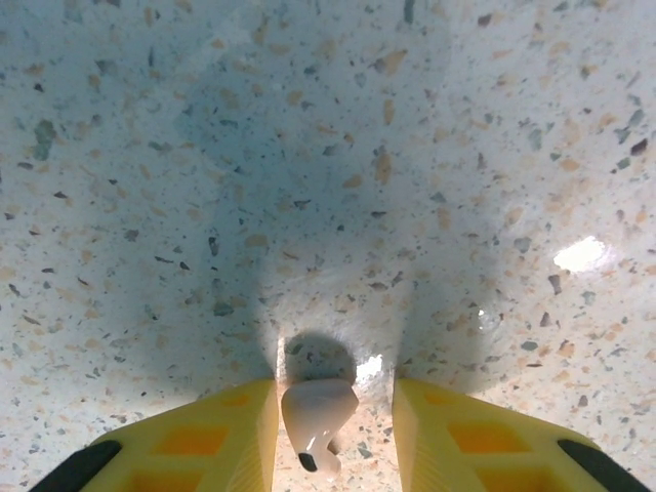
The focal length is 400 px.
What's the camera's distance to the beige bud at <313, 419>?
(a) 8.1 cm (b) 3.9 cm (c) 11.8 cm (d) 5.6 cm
(a) 8.1 cm
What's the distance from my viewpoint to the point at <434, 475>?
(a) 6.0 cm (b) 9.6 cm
(a) 6.0 cm
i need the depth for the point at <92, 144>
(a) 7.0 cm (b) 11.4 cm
(a) 7.0 cm
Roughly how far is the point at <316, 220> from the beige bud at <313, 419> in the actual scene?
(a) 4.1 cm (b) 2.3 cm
(a) 4.1 cm
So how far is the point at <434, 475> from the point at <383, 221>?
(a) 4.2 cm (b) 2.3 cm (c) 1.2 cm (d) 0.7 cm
(a) 4.2 cm
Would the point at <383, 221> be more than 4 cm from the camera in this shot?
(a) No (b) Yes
(b) Yes
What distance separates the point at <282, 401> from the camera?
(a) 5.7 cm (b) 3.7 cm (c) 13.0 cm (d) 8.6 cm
(d) 8.6 cm
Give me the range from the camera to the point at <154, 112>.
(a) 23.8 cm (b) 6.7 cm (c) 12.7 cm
(b) 6.7 cm
